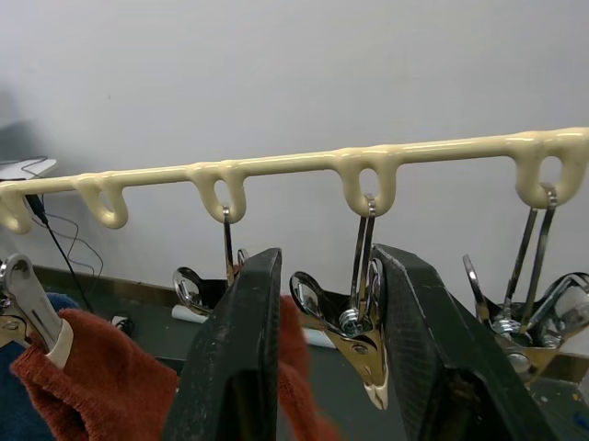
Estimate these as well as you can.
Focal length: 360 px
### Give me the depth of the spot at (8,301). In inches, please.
5.2 inches from the camera.

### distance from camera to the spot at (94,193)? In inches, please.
Estimated at 5.6 inches.

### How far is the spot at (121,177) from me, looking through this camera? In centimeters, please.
13.9 centimeters or so.

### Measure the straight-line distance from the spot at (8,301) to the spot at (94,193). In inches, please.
Best guess: 2.0 inches.

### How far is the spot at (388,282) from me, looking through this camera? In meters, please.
About 0.091 meters.

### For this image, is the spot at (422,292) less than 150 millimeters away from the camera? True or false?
True.

